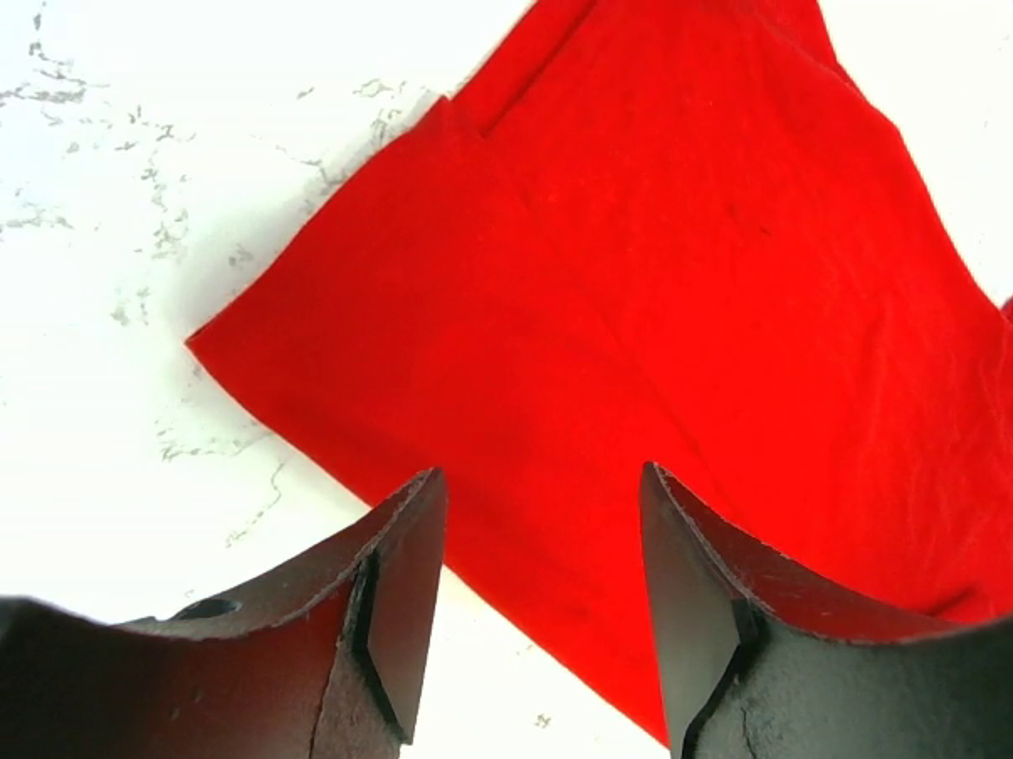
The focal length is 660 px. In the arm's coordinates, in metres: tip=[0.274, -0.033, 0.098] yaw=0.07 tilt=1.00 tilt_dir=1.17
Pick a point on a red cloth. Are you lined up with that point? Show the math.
Red cloth: pixel (659, 244)
Going straight down, the gripper lands at: (393, 455)
Error right in the image: about 0.118 m
Error up in the image: about 0.083 m
Image right, in the arm's axes = (cos(yaw), sin(yaw)) = (cos(0.07), sin(0.07)) = (0.998, 0.070)
Image up, in the arm's axes = (-sin(yaw), cos(yaw)) = (-0.070, 0.998)
Move = error right * image right + error up * image up = 0.118 * (0.998, 0.070) + 0.083 * (-0.070, 0.998) = (0.112, 0.091) m
New position = tip + move = (0.274, -0.033) + (0.112, 0.091) = (0.386, 0.058) m
Distance to move = sqrt(0.112^2 + 0.091^2) = 0.144 m
Lined up (within 0.02 m)? 0.144 >= 0.02, so no
